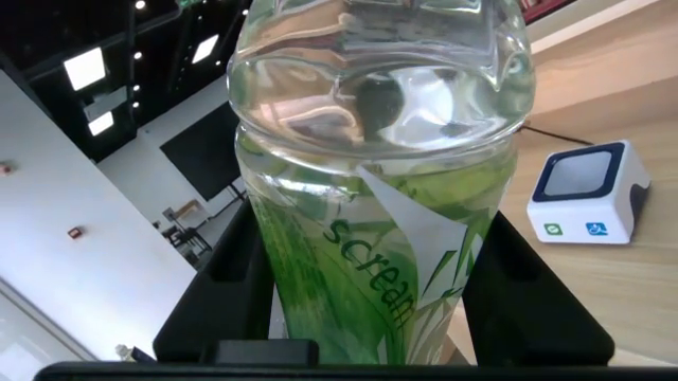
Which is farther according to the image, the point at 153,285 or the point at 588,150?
the point at 153,285

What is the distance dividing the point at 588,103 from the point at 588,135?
126 millimetres

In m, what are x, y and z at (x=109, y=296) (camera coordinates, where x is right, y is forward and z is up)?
(-1.888, 2.866, -0.886)

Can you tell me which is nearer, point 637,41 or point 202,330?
point 202,330

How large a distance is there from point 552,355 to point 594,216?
395 mm

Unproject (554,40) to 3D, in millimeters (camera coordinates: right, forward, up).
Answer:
(341, 547, 235)

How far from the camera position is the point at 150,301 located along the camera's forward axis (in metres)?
2.97

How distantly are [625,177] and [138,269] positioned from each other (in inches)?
130.79

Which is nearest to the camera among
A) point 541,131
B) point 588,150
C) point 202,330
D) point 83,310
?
point 202,330

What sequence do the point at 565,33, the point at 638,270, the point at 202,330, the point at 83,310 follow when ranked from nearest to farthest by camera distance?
the point at 202,330 < the point at 638,270 < the point at 565,33 < the point at 83,310

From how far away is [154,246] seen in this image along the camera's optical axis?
2.98 m

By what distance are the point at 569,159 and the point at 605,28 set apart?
1.006 ft

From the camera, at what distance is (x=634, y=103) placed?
1.881 feet

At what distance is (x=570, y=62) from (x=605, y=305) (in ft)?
1.64

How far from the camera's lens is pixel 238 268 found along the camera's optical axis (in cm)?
8.8

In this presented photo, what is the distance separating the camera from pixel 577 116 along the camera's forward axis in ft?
2.13

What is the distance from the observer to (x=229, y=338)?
6.8cm

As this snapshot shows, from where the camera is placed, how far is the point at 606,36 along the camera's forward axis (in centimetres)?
59.0

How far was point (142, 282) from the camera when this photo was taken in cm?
294.9

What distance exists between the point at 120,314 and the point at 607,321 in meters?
3.41

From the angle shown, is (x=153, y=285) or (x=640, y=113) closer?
(x=640, y=113)

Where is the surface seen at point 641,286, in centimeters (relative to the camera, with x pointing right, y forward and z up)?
(29.5, 33.8, -9.4)

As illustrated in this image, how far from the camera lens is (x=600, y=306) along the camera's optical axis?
1.142 feet
